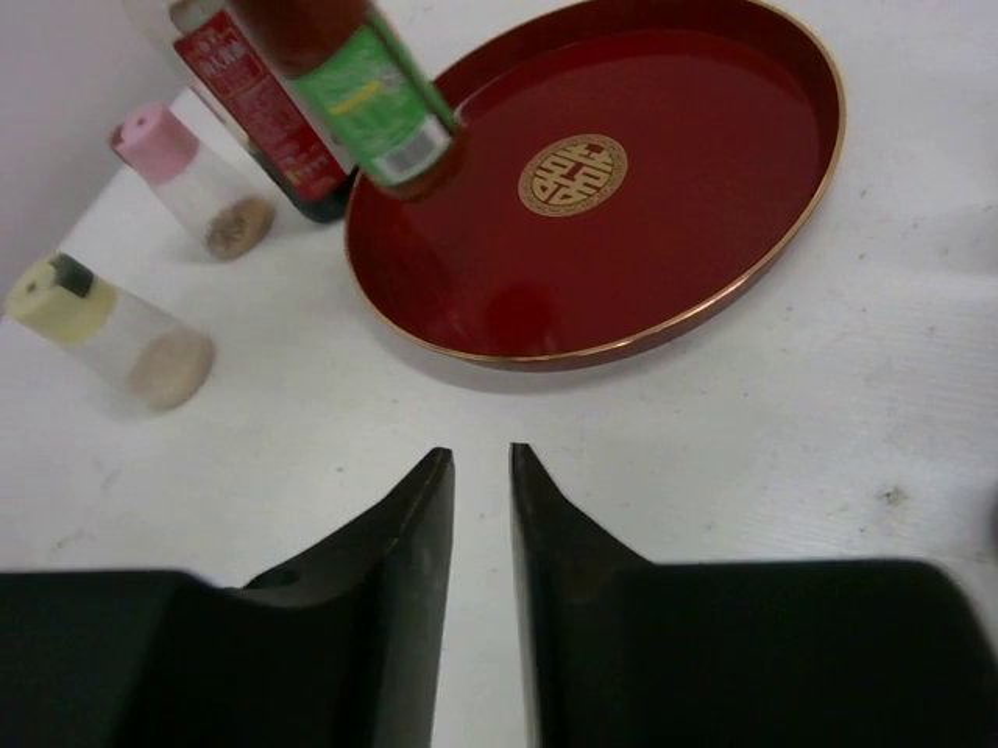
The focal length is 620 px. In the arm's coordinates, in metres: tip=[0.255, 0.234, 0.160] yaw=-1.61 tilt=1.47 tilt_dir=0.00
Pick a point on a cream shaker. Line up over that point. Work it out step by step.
Cream shaker: pixel (100, 328)
Where the gripper would land: (614, 598)
Gap right in the picture ≈ -0.274 m
Gap up in the picture ≈ 0.163 m
Picture right, in the arm's axes = (cos(yaw), sin(yaw)) = (cos(-1.61), sin(-1.61)) = (-0.039, -0.999)
Picture up, in the arm's axes = (-sin(yaw), cos(yaw)) = (0.999, -0.039)
Move = gap right · picture right + gap up · picture up = -0.274 · (-0.039, -0.999) + 0.163 · (0.999, -0.039) = (0.174, 0.267) m
Goal = tip + move = (0.255, 0.234) + (0.174, 0.267) = (0.429, 0.501) m
Distance to move = √(0.174² + 0.267²) = 0.319 m
Lined up already (within 0.02 m)? 0.319 ≥ 0.02, so no
